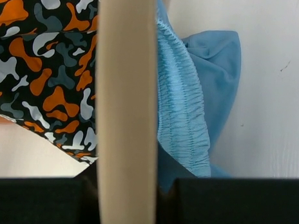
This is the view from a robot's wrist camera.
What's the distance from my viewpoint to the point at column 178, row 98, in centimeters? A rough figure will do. 22
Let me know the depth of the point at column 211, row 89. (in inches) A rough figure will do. 19
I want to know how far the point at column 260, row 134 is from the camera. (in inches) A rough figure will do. 18
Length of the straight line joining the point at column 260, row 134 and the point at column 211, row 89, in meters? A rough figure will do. 0.12
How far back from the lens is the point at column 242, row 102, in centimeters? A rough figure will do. 47
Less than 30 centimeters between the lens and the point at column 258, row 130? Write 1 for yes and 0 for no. 0
